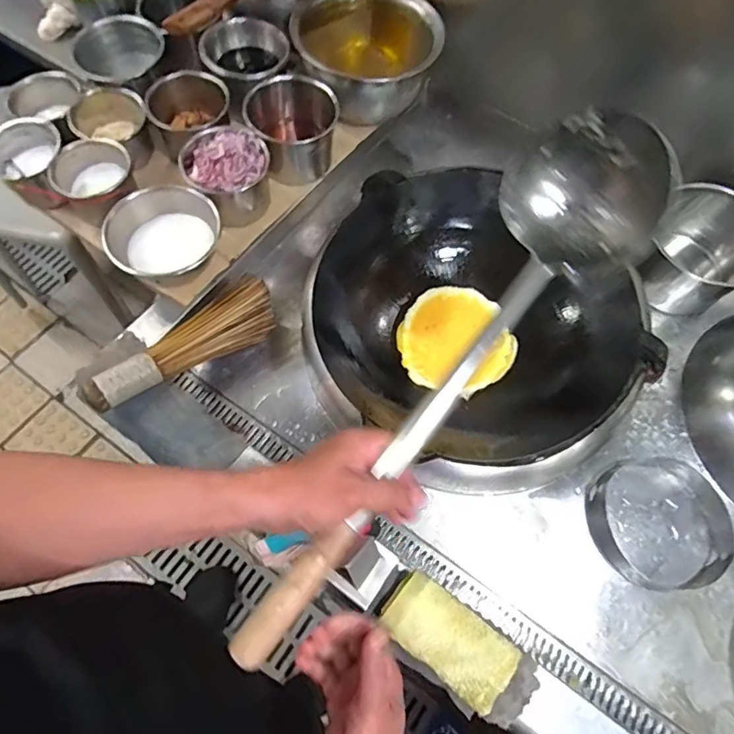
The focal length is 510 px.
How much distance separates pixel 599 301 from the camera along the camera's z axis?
0.734 meters

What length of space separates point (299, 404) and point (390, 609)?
1.084ft

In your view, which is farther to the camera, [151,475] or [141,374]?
[141,374]

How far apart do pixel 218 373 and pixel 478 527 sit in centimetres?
46.9

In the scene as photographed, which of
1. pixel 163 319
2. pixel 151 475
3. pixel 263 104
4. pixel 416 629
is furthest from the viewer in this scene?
pixel 263 104

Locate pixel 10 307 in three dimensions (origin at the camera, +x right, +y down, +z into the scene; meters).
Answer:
(-1.132, -0.190, 1.609)

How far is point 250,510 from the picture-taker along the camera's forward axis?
383mm

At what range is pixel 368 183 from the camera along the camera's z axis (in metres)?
0.854

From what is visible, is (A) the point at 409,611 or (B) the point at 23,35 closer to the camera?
(A) the point at 409,611

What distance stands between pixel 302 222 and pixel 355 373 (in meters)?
0.382

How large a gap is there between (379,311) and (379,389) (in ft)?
0.351

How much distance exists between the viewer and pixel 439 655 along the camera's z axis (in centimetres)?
58.4

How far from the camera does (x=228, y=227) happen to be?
83.9 cm

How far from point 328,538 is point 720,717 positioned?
0.629 meters

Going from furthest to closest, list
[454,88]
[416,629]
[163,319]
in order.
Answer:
[454,88]
[163,319]
[416,629]

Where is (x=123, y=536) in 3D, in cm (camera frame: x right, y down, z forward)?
(-17.2, 12.0, 35.9)

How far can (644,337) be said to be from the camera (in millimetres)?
693

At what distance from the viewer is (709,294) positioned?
0.833m

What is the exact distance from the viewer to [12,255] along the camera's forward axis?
1606 mm

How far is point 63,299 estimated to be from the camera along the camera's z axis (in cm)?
174.7

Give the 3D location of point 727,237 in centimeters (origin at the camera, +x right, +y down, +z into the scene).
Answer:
(58.7, -21.1, 82.6)

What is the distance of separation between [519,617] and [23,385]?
1.527m

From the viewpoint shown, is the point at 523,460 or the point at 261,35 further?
the point at 261,35
